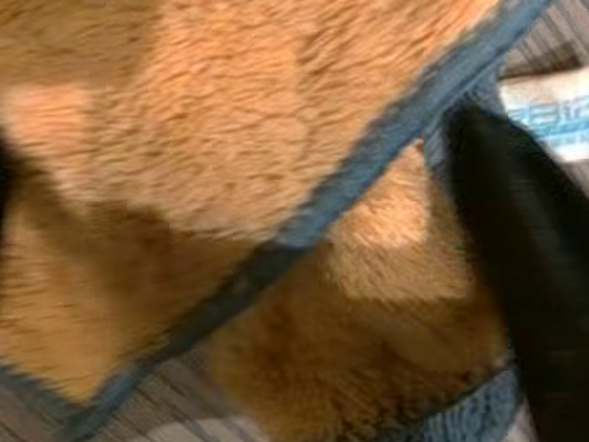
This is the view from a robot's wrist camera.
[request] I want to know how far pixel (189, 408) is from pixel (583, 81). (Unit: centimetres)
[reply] They're about 9.8cm apart.
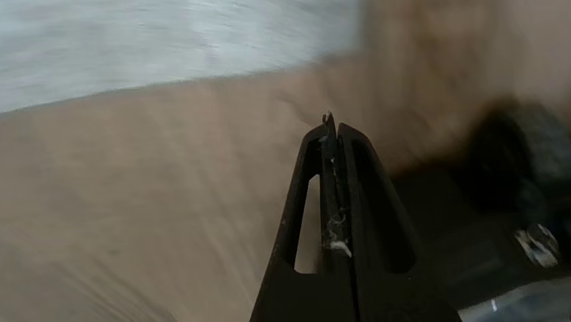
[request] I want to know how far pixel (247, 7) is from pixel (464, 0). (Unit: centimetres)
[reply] They're about 22.2cm apart.
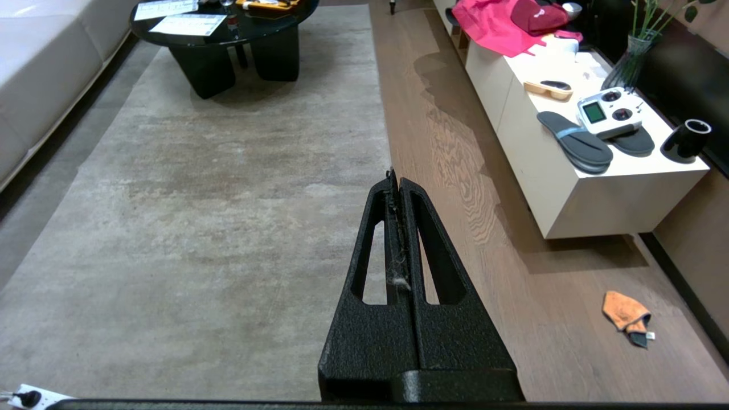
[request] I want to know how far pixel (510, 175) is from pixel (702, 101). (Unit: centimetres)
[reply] They're about 65.3cm apart.
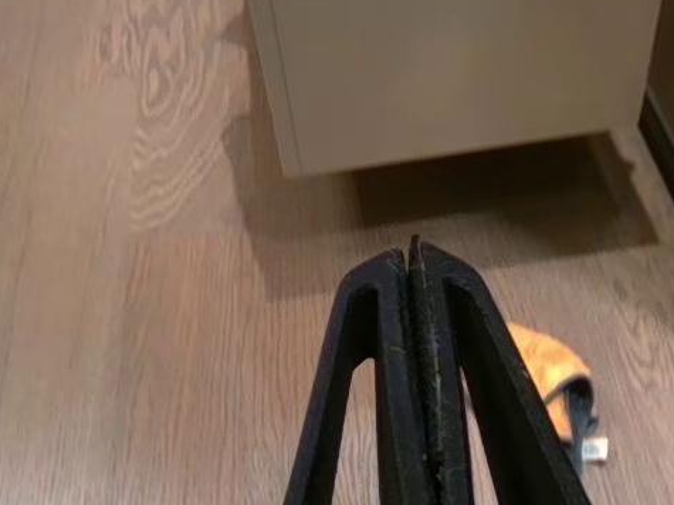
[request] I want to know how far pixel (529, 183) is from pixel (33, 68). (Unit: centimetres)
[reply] They're about 74.2cm apart.
